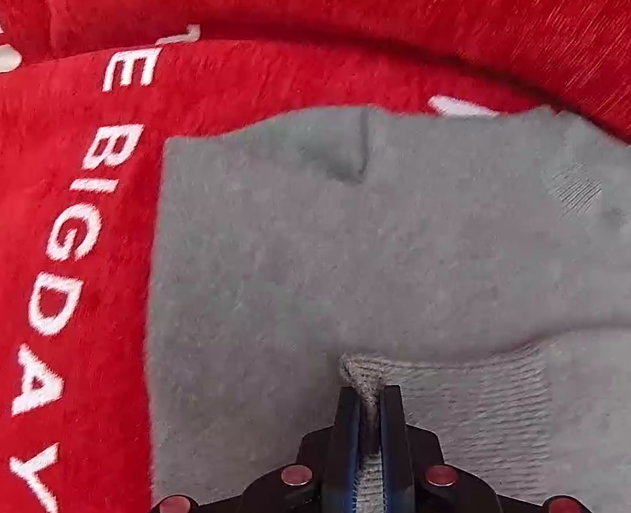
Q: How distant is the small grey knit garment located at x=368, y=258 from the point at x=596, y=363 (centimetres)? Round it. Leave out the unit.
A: 10
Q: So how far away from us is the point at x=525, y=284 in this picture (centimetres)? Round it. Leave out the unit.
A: 13
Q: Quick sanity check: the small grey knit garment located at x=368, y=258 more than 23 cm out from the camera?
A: no
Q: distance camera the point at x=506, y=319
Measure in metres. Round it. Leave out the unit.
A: 0.13
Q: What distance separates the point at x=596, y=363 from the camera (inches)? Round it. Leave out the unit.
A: 5
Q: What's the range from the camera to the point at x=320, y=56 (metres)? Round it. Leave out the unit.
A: 0.19
